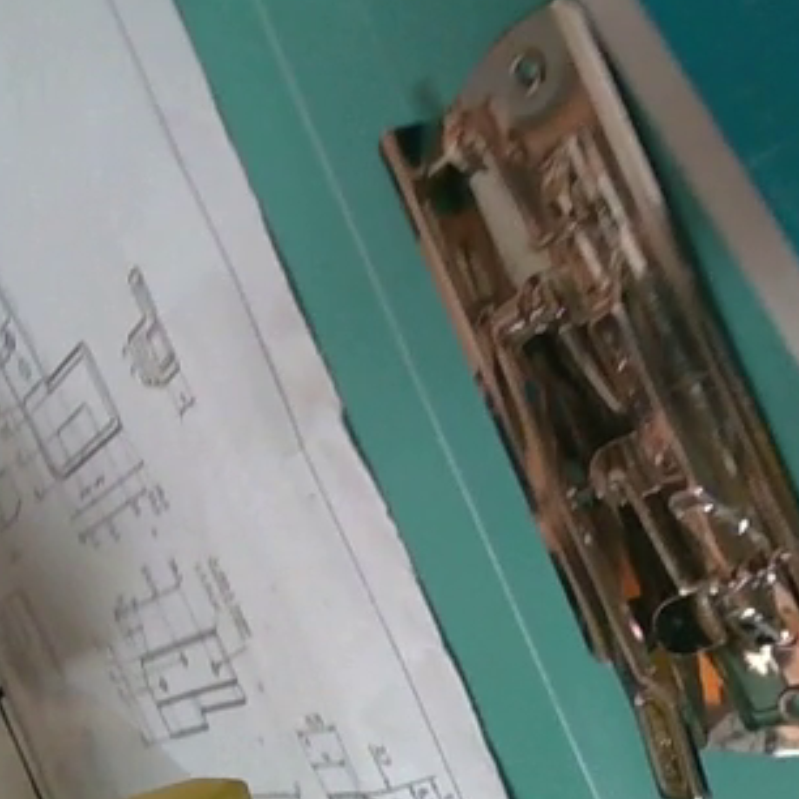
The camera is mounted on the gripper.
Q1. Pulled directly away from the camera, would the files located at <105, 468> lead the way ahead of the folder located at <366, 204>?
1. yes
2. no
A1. 1. yes

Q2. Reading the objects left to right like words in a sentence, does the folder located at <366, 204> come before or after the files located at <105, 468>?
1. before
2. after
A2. 2. after

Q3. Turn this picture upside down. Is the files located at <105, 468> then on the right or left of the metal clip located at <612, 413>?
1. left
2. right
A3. 2. right

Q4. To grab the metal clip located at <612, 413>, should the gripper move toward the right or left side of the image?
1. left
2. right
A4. 2. right

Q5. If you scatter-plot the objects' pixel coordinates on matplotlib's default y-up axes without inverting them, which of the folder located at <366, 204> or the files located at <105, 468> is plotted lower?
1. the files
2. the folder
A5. 2. the folder

